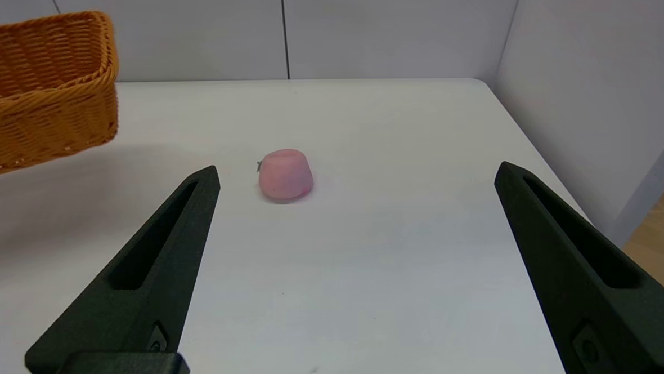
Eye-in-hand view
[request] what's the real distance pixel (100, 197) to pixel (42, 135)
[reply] 130mm.
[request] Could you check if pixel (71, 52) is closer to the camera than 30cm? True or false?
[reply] False.
